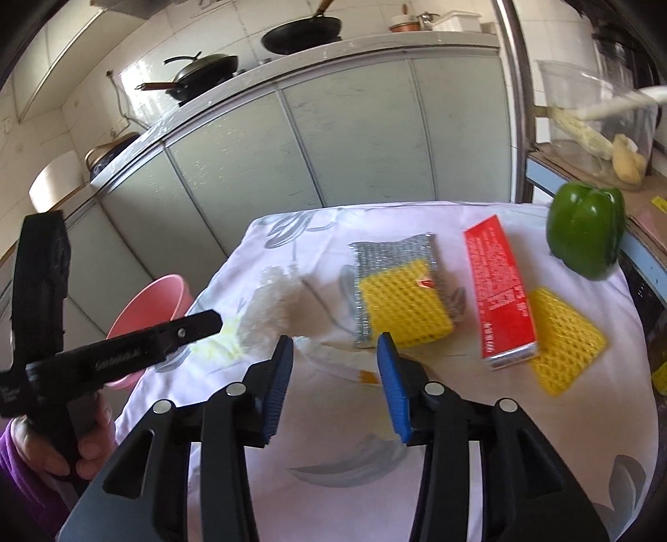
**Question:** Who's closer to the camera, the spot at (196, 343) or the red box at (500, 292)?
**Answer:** The red box at (500, 292) is closer.

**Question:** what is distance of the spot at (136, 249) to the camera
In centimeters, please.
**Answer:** Approximately 80.4 centimeters.

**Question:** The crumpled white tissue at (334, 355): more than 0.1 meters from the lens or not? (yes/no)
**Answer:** Yes

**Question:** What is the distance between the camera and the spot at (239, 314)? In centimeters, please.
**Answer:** That's 27.4 centimeters.

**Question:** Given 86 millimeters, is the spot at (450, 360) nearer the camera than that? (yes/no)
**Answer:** No

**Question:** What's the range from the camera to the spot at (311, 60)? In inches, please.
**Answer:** Close to 20.4 inches.

